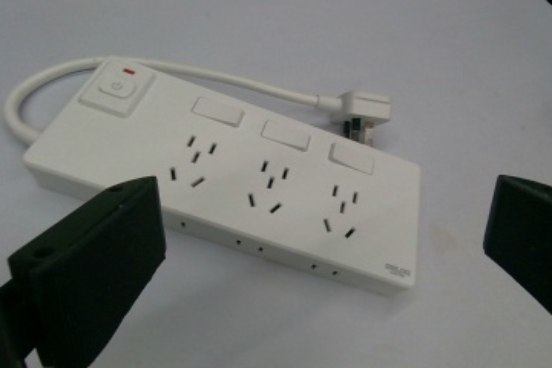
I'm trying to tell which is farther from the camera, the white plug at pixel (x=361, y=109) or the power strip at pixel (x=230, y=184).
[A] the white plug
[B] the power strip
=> [A] the white plug
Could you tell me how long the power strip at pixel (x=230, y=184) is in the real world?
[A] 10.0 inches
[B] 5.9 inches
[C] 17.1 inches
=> [A] 10.0 inches
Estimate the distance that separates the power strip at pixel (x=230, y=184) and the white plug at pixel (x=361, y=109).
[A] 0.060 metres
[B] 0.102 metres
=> [B] 0.102 metres
